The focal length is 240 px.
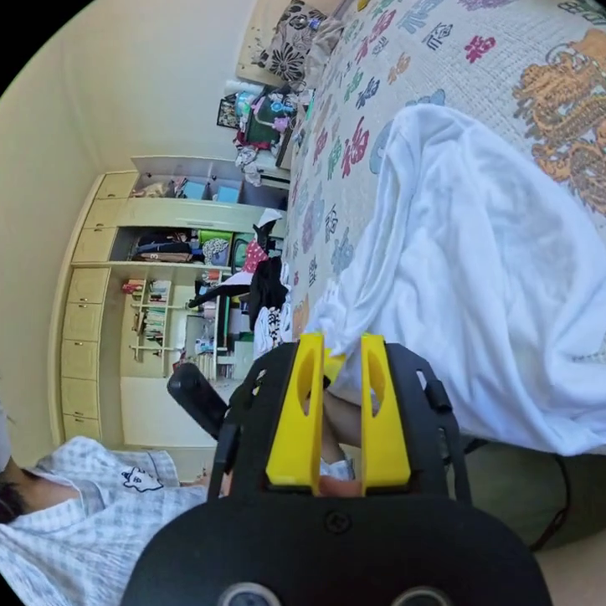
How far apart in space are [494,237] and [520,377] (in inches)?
3.53

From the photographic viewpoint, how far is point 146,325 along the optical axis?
2.543 metres

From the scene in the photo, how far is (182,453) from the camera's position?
2228 millimetres

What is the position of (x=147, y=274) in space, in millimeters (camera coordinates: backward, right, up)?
(-2545, -1849, 387)

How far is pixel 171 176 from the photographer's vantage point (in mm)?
2666

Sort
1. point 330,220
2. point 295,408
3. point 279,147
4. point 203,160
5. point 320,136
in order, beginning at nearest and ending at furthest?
point 295,408 < point 330,220 < point 320,136 < point 279,147 < point 203,160

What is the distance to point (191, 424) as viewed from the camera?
2.475m

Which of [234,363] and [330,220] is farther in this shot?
[234,363]

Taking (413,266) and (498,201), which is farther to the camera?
(413,266)

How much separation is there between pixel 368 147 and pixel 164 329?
2881 mm

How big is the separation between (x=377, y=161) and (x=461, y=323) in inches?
10.81

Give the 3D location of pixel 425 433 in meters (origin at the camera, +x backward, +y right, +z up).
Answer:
(-0.059, 0.038, -0.040)

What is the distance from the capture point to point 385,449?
5.8 cm

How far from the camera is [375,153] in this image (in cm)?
30.6

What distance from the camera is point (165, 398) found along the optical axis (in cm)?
248.8

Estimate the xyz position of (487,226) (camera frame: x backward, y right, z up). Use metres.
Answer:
(-0.122, 0.117, 0.056)

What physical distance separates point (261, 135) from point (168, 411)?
3030 millimetres

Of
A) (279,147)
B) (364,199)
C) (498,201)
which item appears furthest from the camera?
(279,147)

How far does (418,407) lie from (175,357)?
3040 mm

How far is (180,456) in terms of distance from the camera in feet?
6.963

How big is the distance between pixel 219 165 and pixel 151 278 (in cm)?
154.6

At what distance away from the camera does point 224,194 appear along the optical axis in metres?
2.828

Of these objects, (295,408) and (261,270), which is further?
(261,270)
